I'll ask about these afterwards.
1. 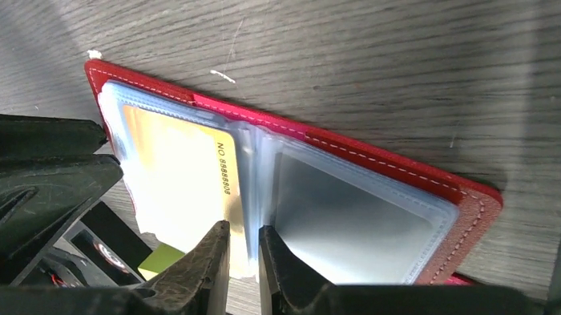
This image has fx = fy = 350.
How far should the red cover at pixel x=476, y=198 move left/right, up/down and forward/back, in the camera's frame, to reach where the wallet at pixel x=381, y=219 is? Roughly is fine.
Left 20 millimetres, down 7 millimetres, forward 18 millimetres

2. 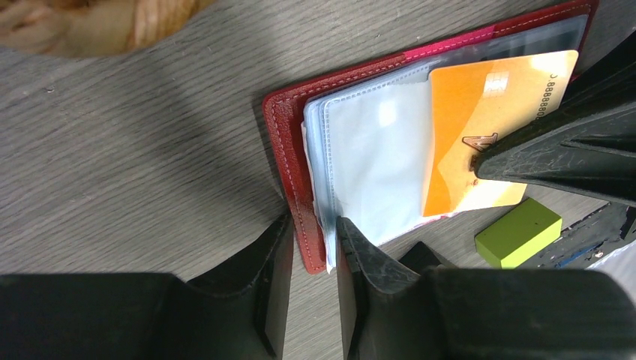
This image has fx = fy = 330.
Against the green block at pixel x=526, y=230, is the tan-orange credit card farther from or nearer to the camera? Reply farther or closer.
Closer

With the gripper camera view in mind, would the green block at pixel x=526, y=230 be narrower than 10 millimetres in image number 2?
No

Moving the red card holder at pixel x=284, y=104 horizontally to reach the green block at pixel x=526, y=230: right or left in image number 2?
Right

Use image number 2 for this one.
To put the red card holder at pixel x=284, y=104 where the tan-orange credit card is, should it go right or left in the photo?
Right

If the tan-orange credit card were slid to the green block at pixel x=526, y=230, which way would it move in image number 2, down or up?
Down

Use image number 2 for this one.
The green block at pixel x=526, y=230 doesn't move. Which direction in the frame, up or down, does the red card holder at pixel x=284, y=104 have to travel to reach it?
Down

